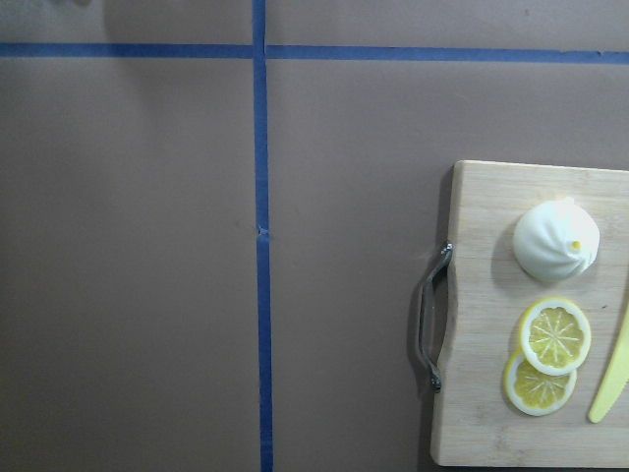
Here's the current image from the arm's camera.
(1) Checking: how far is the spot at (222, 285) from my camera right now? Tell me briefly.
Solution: Around 35.1 centimeters.
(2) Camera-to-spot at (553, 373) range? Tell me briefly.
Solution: Roughly 34.9 centimeters.
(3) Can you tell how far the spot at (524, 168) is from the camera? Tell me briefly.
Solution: Its depth is about 34.7 centimeters.
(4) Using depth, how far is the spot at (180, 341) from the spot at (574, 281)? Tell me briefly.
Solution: Close to 30.8 centimeters.
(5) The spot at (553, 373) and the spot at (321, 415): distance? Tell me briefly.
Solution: I get 18.2 centimeters.
